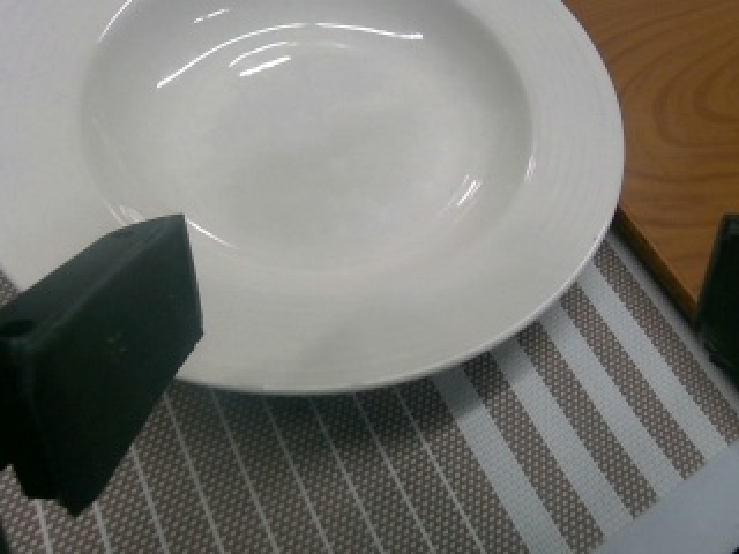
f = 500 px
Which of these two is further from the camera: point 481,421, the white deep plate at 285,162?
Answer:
My answer is the white deep plate at 285,162.
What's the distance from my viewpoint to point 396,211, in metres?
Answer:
Estimated at 0.183 m.
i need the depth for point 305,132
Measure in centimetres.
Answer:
I'd estimate 19.5 cm.
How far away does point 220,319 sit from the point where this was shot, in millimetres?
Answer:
140 mm or so.
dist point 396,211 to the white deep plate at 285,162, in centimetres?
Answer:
I'd say 4.5 cm.
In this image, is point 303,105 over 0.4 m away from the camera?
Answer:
No.
